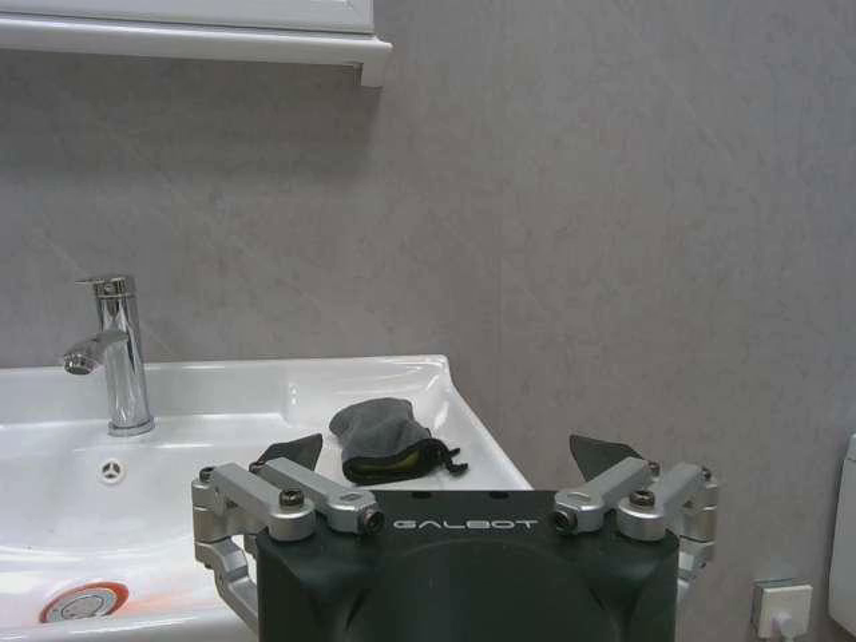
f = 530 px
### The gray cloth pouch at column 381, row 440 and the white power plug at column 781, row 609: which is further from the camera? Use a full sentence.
Comparing how far the gray cloth pouch at column 381, row 440 and the white power plug at column 781, row 609 are from the camera, the farther is the white power plug.

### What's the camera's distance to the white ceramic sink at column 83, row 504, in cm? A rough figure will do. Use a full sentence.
The white ceramic sink at column 83, row 504 is at a depth of 58 cm.

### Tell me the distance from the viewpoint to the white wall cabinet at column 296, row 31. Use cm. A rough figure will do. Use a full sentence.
The camera sees the white wall cabinet at column 296, row 31 at a depth of 57 cm.

